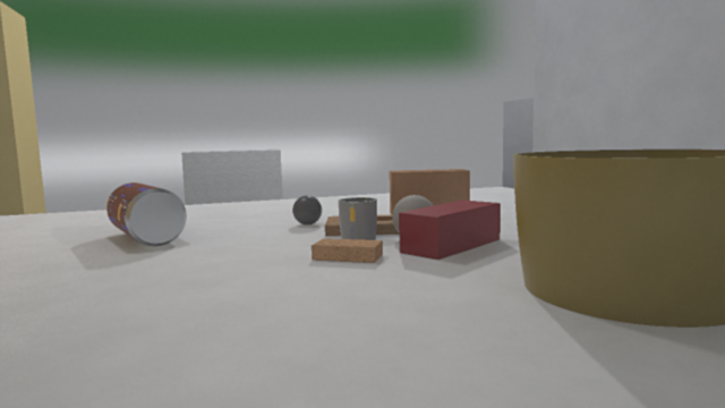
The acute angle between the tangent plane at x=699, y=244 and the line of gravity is 5 degrees.
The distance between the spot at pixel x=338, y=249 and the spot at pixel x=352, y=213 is 84 mm.
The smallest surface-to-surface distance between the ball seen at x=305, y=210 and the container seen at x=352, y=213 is 86 mm.
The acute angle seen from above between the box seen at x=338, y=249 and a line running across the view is 16 degrees.
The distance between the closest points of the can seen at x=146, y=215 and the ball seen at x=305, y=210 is 142 mm.
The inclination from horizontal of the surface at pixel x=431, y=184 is 90 degrees.
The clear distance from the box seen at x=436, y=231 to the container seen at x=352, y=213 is 58 mm.
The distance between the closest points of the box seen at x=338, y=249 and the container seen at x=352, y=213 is 49 mm.
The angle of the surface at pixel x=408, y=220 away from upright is 1 degree.
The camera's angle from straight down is 82 degrees.
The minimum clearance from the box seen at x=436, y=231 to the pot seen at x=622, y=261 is 80 mm.
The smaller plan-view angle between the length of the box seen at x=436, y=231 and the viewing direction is 44 degrees.
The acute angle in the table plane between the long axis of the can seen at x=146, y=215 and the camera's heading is 36 degrees.
